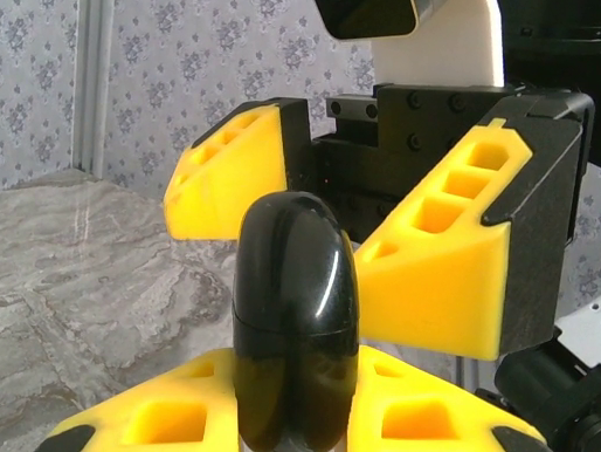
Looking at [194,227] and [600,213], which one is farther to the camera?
[600,213]

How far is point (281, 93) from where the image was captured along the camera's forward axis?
0.749m

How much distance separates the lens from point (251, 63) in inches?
29.29

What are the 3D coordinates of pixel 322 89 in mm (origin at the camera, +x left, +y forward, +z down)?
(-34, 727, -218)

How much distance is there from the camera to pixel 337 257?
0.245 ft

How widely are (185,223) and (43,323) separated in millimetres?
394

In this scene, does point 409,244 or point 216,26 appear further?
point 216,26

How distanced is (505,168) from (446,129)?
5.0 centimetres

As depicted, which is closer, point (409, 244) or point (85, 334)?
point (409, 244)

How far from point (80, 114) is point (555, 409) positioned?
84.3 centimetres

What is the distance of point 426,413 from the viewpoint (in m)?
0.075

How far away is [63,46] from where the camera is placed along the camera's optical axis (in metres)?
0.745

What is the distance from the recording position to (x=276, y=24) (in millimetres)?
711

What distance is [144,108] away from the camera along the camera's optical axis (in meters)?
0.829

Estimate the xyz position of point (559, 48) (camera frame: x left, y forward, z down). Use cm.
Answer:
(-9.9, 17.7, -6.8)

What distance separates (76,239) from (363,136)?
55.9cm

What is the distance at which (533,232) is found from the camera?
0.104 metres

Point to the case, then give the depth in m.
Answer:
(294, 324), 0.069 m
